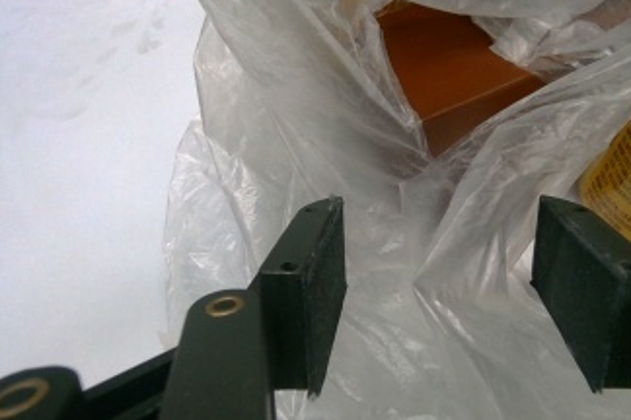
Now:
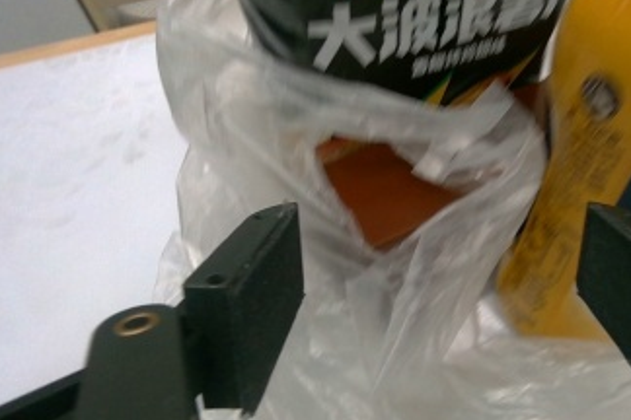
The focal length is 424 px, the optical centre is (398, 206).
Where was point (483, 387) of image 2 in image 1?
hidden
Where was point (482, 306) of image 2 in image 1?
hidden
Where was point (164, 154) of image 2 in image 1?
[180, 40]
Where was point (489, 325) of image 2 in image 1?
hidden
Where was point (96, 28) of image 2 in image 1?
out of view
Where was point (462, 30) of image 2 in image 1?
out of view
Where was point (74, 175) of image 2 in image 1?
[82, 63]
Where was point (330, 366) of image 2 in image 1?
[376, 273]
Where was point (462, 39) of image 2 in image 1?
out of view
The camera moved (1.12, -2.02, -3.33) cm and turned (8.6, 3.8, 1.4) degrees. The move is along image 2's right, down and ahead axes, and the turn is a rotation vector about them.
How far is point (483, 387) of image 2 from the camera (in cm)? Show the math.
Same point in image 1: hidden, so can't triangulate
Estimated depth ≈ 15.5 cm
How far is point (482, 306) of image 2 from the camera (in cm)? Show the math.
Same point in image 1: hidden, so can't triangulate
Estimated depth ≈ 17.9 cm
